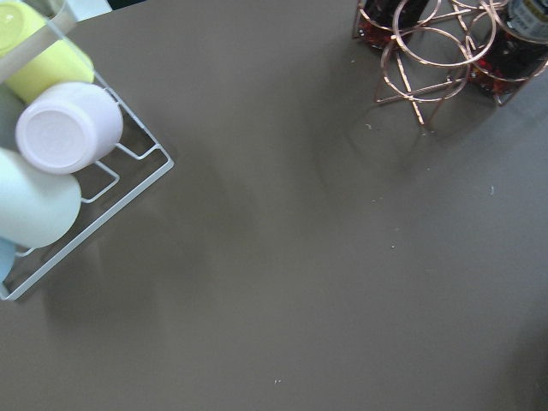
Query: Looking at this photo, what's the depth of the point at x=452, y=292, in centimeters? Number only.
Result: 39.4
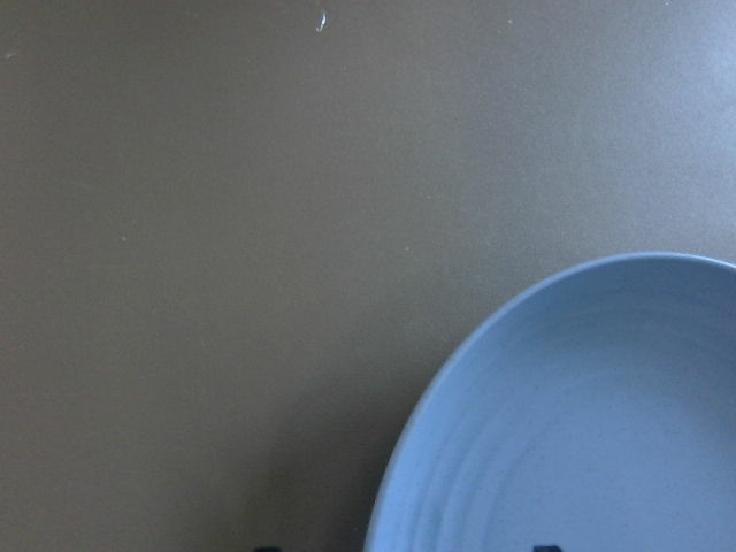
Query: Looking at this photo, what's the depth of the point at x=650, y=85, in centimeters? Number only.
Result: 24.3
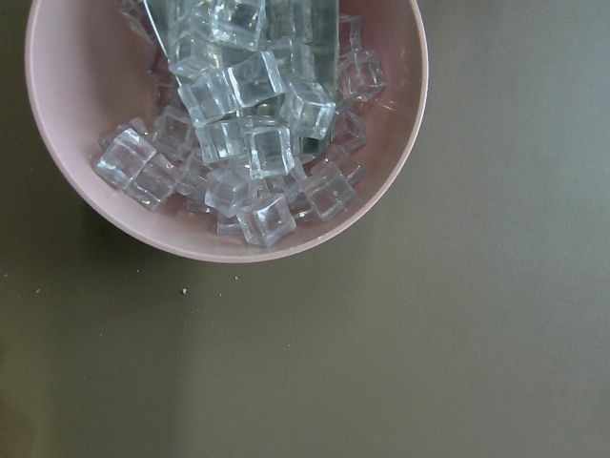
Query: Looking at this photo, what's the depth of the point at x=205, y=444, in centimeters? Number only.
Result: 31.6
